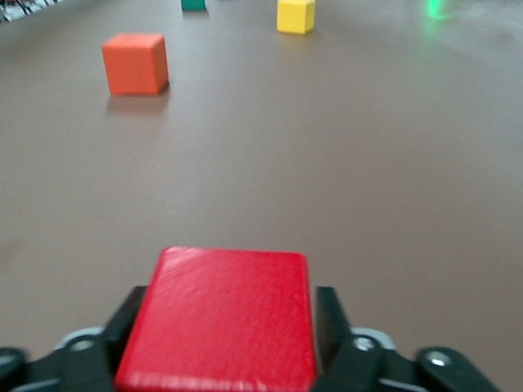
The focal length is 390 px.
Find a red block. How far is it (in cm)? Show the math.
Pixel: (224, 322)
Edges: (136, 319), (311, 319)
Size in pixels = 311 - 136 = 175 px
Physical size ≈ 5.3 cm
Distance from the camera = focal length * physical size / size in pixels = 390 * 5.3 / 175 = 11.8 cm
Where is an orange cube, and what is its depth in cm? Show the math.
Pixel: (135, 60)
Edges: (105, 64), (166, 64)
Size in pixels = 166 - 105 = 61 px
Physical size ≈ 6.0 cm
Distance from the camera = focal length * physical size / size in pixels = 390 * 6.0 / 61 = 38.4 cm
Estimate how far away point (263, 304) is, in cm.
12.2
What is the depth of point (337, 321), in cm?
12.6
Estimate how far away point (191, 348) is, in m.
0.109
